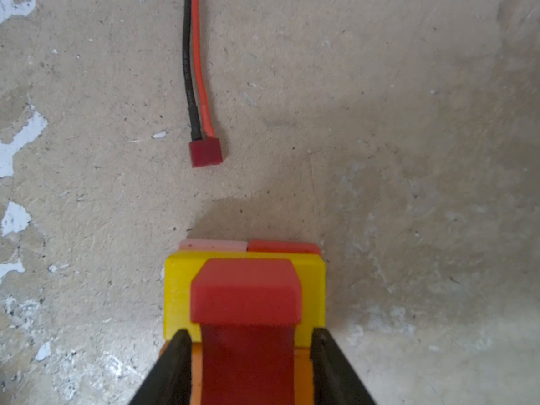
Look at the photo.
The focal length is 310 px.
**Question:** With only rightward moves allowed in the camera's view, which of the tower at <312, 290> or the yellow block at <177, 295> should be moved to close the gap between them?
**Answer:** the yellow block

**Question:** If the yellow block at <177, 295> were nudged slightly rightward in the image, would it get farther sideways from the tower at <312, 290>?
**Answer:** no

